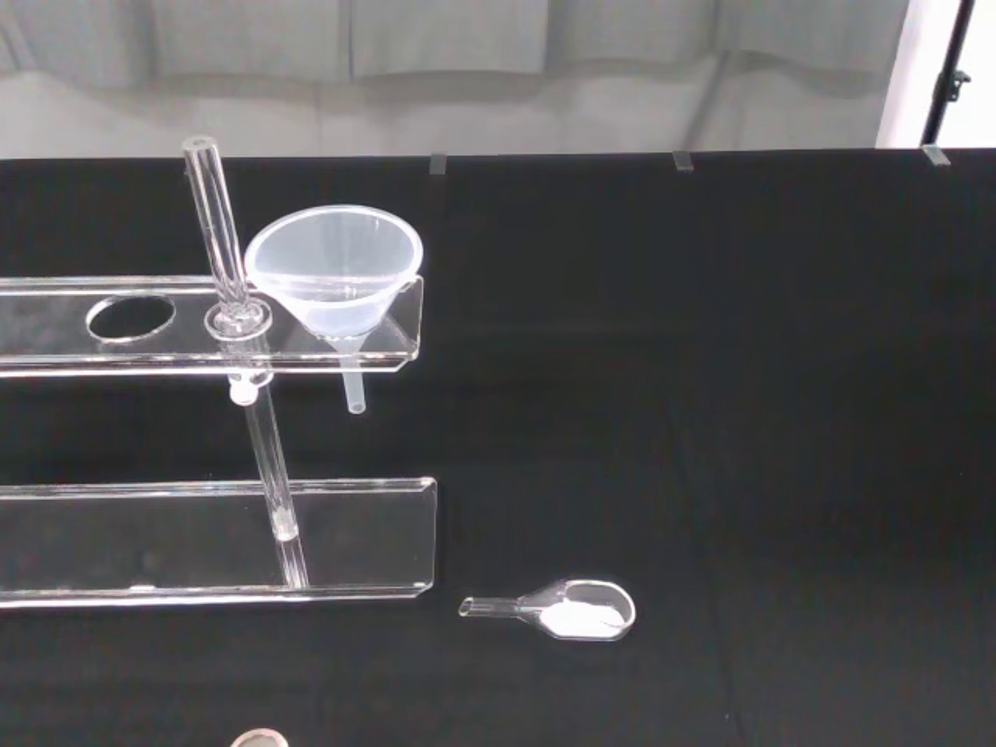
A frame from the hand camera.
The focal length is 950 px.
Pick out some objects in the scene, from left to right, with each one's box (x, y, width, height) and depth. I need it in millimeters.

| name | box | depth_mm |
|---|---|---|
| gray curtain | [0, 0, 909, 87] | 1242 |
| clear acrylic rack | [0, 137, 437, 470] | 635 |
| clear glass tube | [182, 135, 121, 450] | 511 |
| translucent plastic funnel | [244, 205, 179, 207] | 523 |
| clear scoop with powder | [459, 579, 176, 62] | 585 |
| black metal stand | [921, 0, 53, 145] | 1308 |

